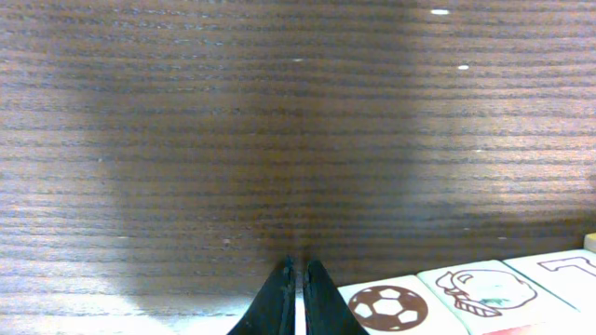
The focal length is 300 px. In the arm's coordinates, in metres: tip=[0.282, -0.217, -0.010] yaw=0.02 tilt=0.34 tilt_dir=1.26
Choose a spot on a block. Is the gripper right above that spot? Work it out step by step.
Block: pixel (386, 296)
Where the gripper would land: (296, 272)
Offset right in the picture ≈ 0.027 m
Offset up in the picture ≈ -0.006 m
Picture right, in the arm's axes = (cos(yaw), sin(yaw)) = (cos(0.02), sin(0.02)) = (1.000, 0.020)
Picture up, in the arm's axes = (-sin(yaw), cos(yaw)) = (-0.020, 1.000)
Move = offset right × picture right + offset up × picture up = 0.027 × (1.000, 0.020) + (-0.006) × (-0.020, 1.000) = (0.027, -0.005) m
New position = tip + move = (0.282, -0.217) + (0.027, -0.005) = (0.309, -0.222) m
Length of the move = √(0.027² + (-0.005)²) = 0.027 m
Lined up (within 0.02 m)? 0.027 ≥ 0.02, so no
